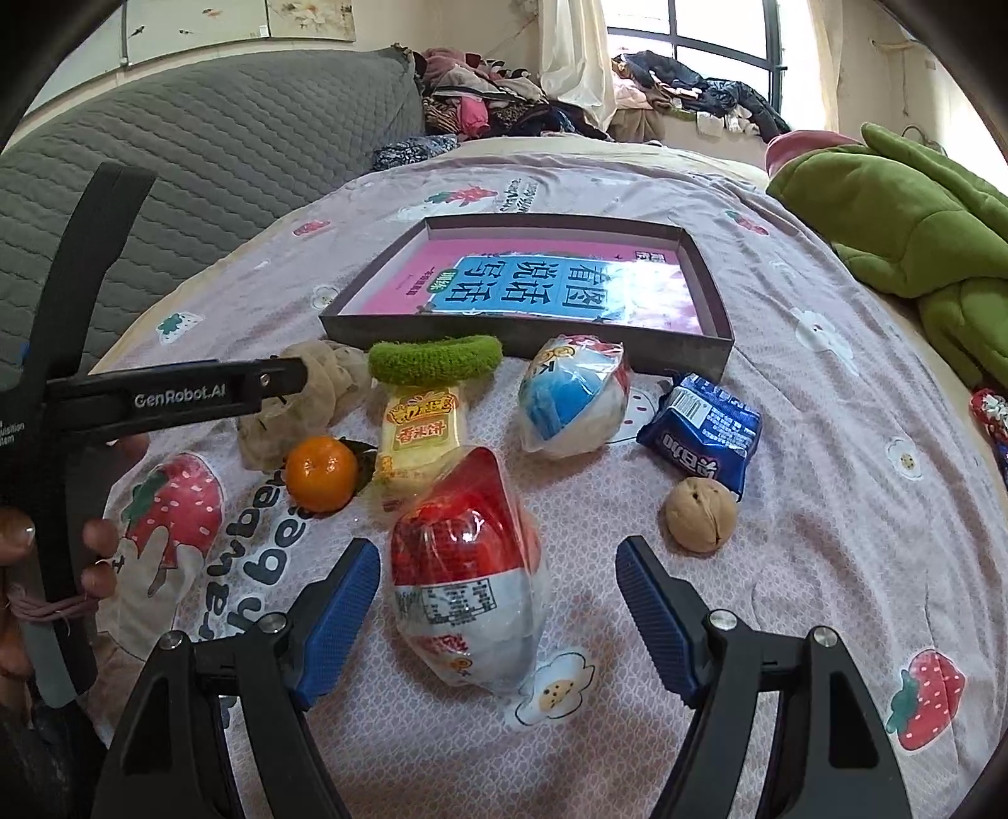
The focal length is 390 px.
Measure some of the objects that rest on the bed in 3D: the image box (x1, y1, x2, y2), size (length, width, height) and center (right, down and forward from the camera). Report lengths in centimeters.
orange tangerine: [286, 436, 358, 513]; [3.4, 3.1, 1.9]; [-8.8, 3.1, 17.2] cm

